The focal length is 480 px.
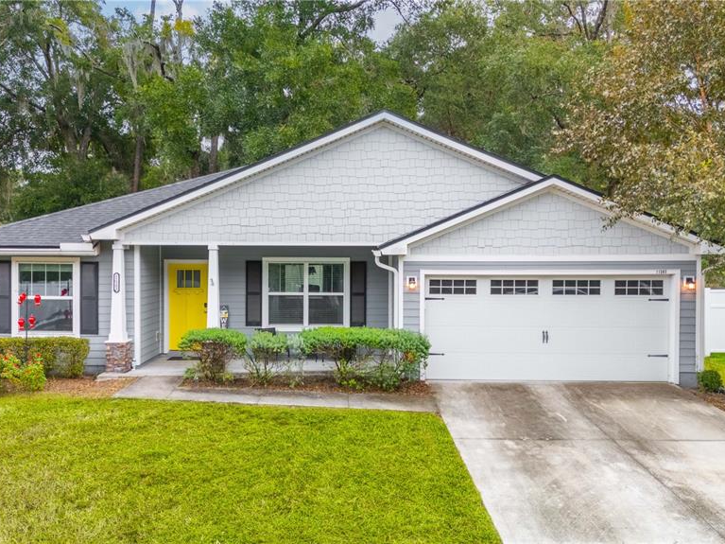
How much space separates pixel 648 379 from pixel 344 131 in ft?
23.7

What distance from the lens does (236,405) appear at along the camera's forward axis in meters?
7.12

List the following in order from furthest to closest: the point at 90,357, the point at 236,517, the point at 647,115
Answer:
the point at 90,357 → the point at 647,115 → the point at 236,517

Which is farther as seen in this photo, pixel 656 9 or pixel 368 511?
pixel 656 9

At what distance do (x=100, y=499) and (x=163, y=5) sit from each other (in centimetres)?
2424

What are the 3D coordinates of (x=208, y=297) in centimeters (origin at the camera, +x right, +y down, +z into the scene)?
(-308, 51, 929)

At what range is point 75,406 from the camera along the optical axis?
22.4ft

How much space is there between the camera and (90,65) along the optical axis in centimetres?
1995

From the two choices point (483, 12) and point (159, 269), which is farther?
point (483, 12)

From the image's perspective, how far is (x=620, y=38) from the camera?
970cm

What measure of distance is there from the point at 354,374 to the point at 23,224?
8.08 m

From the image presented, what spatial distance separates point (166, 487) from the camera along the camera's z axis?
14.9 feet

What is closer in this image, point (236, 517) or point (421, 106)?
point (236, 517)

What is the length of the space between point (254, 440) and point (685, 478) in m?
4.75

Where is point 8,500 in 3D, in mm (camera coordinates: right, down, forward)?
(-3299, 2118, 4231)

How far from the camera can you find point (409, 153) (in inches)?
373

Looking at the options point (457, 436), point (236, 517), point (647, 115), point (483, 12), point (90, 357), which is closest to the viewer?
point (236, 517)

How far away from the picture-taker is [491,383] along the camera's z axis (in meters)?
8.71

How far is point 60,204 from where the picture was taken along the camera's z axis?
19.7m

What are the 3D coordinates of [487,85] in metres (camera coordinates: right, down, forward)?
(4.77, -7.20, 18.78)

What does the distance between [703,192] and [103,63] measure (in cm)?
2330

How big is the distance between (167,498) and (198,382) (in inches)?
160

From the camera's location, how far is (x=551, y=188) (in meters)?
8.66
